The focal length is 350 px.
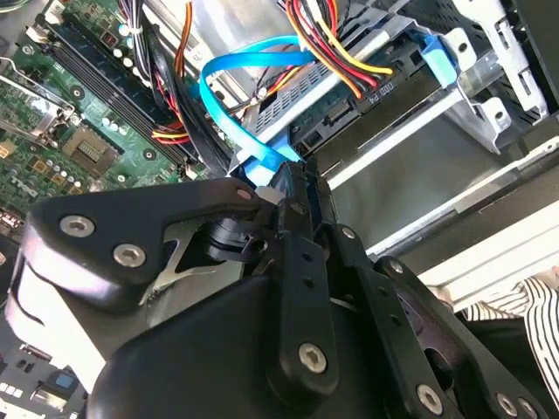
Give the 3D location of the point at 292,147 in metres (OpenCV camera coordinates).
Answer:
(0.007, -0.028, 0.163)

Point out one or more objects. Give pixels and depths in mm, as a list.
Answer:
- disk [349, 108]: 156 mm

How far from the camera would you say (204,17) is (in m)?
0.27

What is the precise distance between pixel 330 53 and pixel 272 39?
0.10 m

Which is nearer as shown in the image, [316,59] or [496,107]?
[496,107]

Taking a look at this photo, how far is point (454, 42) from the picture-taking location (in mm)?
134

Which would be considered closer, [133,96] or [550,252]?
[133,96]

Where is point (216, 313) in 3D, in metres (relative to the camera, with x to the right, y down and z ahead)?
(-0.012, 0.022, 0.070)

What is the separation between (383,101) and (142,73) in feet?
0.54

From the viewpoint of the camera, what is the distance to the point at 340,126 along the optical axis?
16.0 cm

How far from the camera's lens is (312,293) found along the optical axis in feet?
0.26

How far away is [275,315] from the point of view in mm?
71

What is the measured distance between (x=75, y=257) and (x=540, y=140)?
173 millimetres

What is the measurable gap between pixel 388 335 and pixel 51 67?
0.32 metres

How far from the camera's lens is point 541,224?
0.38 metres

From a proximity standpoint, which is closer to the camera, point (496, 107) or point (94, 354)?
point (94, 354)

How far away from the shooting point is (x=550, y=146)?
148mm

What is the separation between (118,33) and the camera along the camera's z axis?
26.1 centimetres
